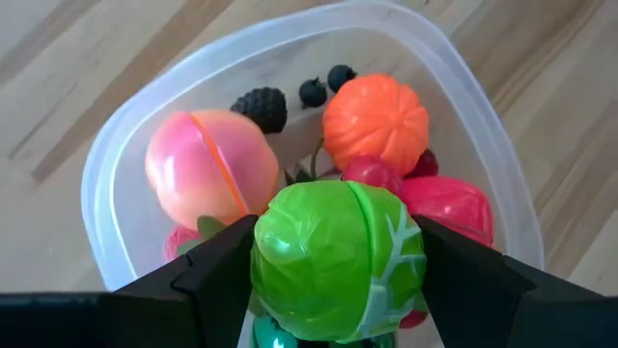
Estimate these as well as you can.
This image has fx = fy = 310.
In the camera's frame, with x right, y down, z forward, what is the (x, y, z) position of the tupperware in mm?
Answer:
(35, -84, 185)
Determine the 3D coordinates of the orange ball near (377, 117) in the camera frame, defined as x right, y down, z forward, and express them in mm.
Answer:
(27, -25, 130)
